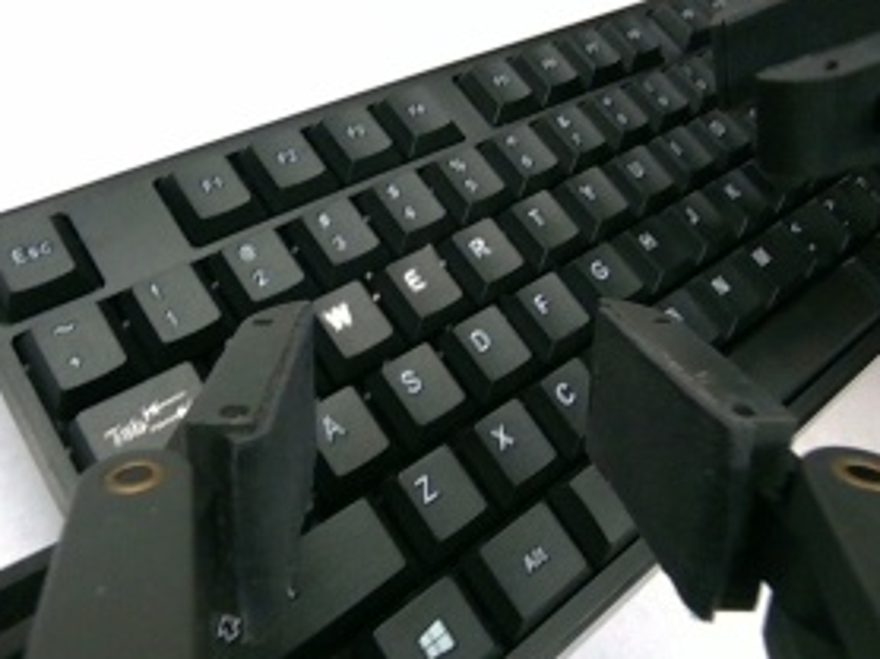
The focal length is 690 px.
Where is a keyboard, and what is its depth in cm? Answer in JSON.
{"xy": [530, 185], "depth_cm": 17.2}
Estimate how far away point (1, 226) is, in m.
0.132
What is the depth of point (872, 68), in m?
0.118
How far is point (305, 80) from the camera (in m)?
0.201
